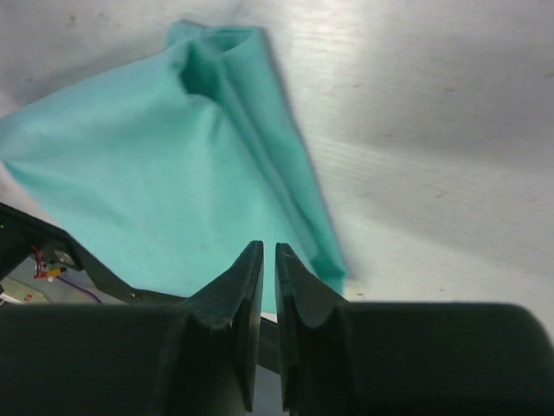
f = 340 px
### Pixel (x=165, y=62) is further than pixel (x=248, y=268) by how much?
4.4 cm

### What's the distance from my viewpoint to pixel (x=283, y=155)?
18.9 cm

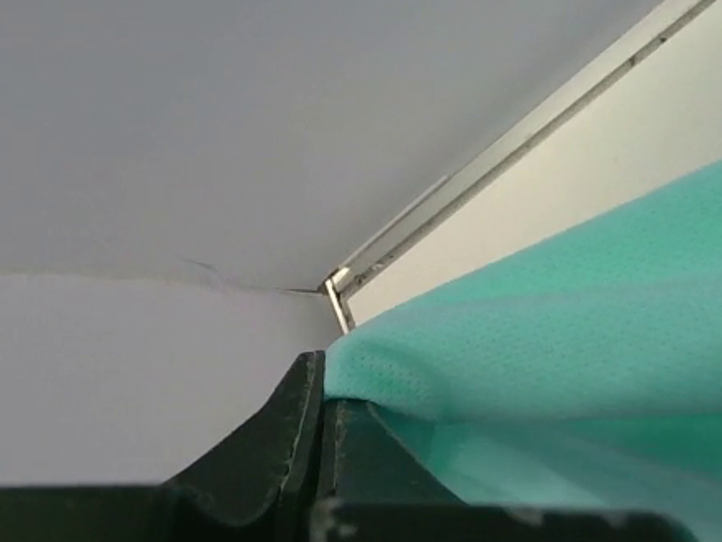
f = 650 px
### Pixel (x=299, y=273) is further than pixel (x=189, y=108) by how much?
27.0 cm

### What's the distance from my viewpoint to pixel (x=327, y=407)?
10.8 cm

